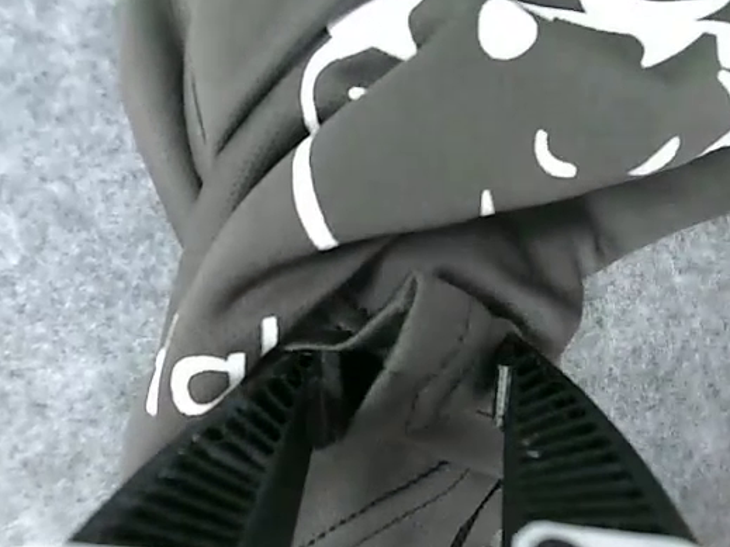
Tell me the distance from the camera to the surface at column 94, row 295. 0.152 m from the camera.
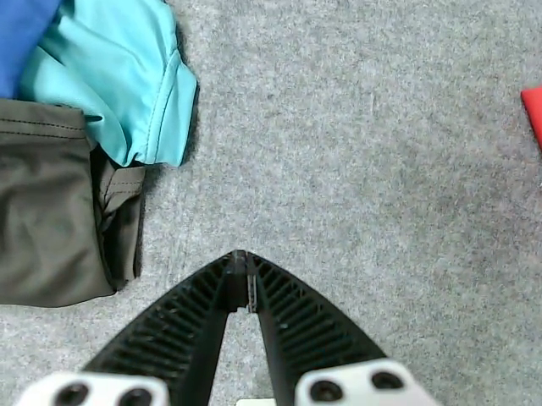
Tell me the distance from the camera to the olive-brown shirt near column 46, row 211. 0.241 m from the camera.
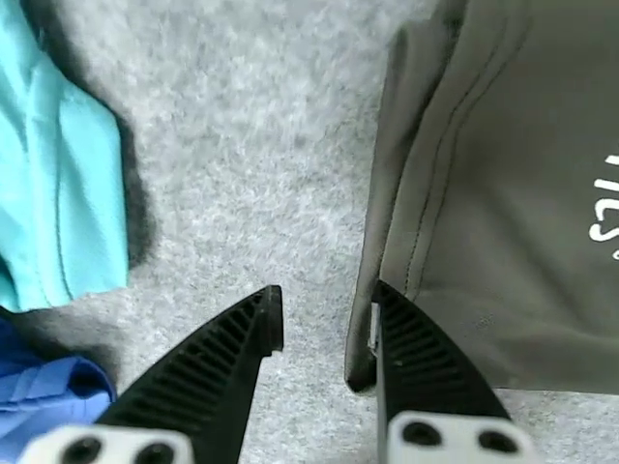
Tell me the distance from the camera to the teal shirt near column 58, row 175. 0.122 m from the camera.
